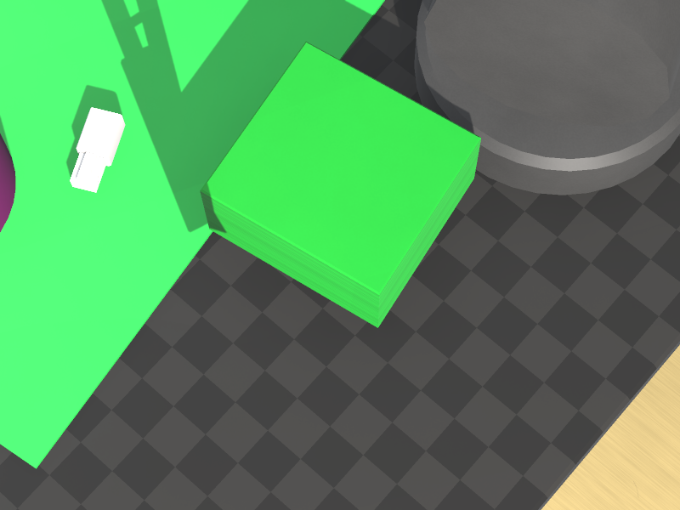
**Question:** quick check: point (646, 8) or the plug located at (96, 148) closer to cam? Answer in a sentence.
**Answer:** Point (646, 8) is in front.

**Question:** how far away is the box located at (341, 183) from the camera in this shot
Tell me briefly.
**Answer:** Depth: 65.6 centimetres.

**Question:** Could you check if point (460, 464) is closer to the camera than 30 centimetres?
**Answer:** No.

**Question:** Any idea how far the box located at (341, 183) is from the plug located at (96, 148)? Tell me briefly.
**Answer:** approx 12.1 centimetres

